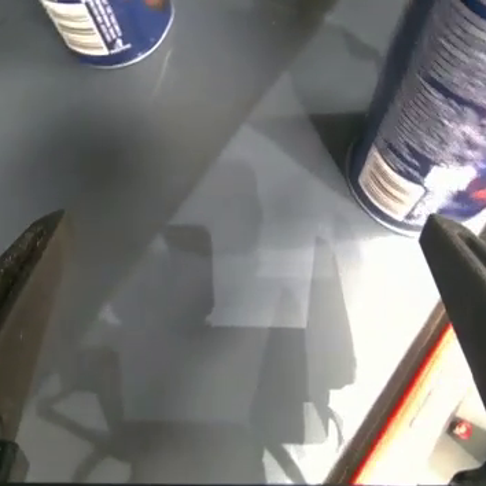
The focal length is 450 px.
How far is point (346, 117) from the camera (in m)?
0.224
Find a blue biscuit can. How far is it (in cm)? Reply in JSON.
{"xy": [111, 29], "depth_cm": 21.8}
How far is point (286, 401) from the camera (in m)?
0.190
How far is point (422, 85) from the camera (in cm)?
12.5
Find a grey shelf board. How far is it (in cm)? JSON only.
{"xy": [246, 299], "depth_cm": 20.4}
